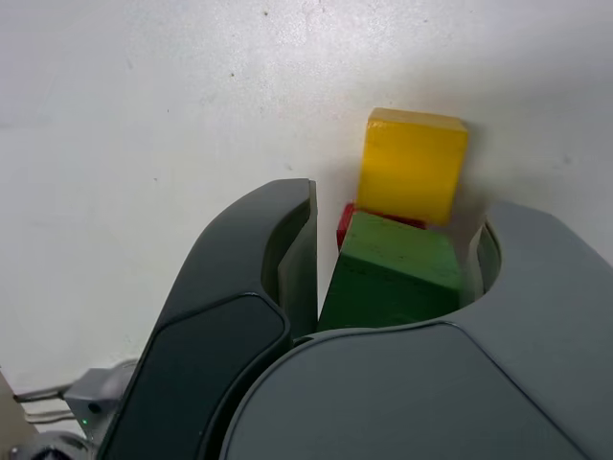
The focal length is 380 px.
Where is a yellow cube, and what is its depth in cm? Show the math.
Pixel: (414, 149)
Endpoints: (403, 217), (420, 113)
Apparent span = sqrt((420 - 403)^2 + (217 - 113)^2) = 105 px
Physical span: about 4.4 cm
Distance = focal length * physical span / apparent span = 380 * 4.4 / 105 = 15.9 cm
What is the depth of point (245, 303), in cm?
7.5
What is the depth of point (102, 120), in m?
0.217
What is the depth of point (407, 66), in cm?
16.6
